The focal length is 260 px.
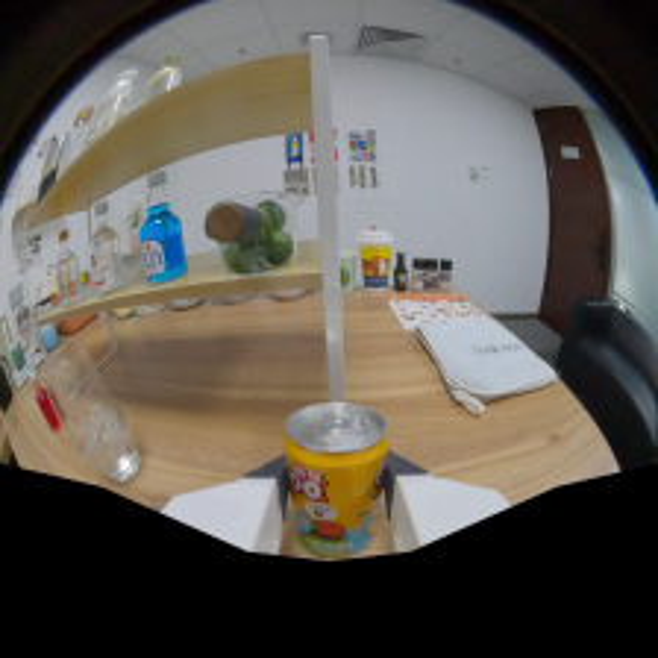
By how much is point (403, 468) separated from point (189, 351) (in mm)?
409

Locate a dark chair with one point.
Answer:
(609, 374)

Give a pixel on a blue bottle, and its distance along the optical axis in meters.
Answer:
[163,242], 0.163 meters

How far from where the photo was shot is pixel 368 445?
9.6 centimetres

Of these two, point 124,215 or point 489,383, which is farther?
point 124,215

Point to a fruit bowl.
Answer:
[254,236]

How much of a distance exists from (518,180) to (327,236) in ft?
8.704

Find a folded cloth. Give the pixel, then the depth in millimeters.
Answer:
(486,356), 305 millimeters

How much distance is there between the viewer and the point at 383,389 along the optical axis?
0.973ft

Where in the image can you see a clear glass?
(98, 424)

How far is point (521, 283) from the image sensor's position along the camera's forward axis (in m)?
2.009

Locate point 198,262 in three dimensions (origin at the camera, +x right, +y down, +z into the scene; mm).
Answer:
(-148, -77, 256)

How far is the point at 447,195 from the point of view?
169.7 cm

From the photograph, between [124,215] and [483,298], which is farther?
[483,298]

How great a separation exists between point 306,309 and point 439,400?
347 millimetres

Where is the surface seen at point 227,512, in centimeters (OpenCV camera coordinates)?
(-3.4, 6.1, 6.5)

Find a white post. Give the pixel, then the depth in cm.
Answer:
(327, 221), 14.2 cm

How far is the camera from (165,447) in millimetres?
210

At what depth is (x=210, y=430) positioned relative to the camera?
241mm

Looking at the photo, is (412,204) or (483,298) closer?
(412,204)

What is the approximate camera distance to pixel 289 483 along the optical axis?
109mm

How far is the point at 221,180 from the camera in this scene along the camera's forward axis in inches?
64.27

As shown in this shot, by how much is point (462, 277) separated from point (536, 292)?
3.430ft
